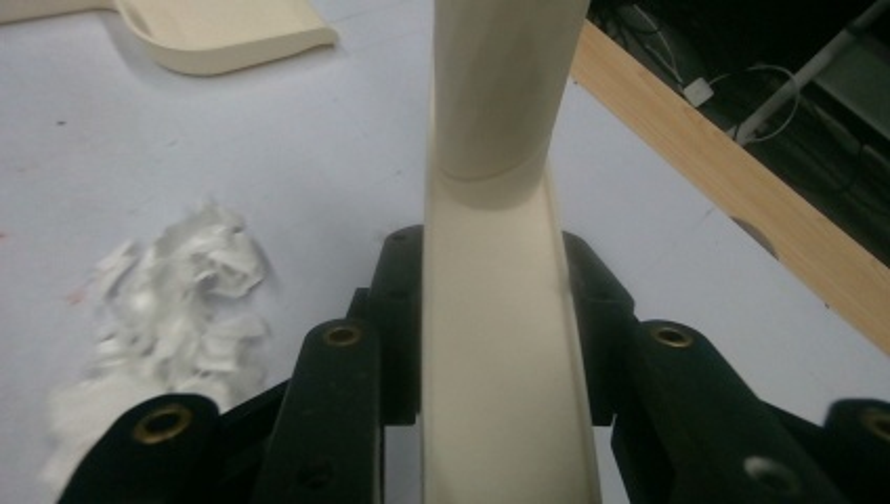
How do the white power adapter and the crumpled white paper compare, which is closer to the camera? crumpled white paper
